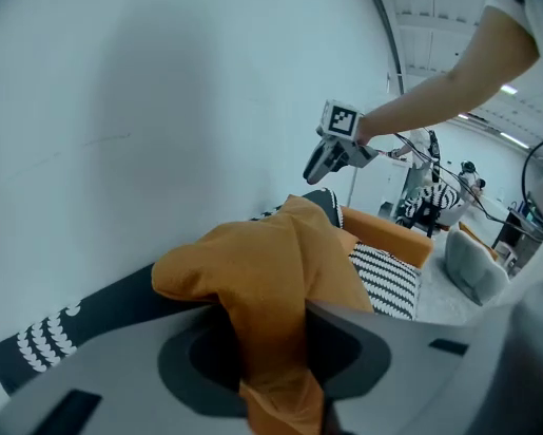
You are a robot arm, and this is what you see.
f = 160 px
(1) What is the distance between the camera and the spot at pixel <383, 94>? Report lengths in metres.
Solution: 0.950 metres
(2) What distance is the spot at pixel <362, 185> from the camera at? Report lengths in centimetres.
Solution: 128.6 centimetres
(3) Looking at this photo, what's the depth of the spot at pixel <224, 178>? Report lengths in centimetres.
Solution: 42.7 centimetres
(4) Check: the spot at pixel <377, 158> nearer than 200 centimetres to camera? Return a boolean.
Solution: true
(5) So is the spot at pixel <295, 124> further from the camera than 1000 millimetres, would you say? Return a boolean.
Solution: false
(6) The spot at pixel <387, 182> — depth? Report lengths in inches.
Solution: 45.2 inches
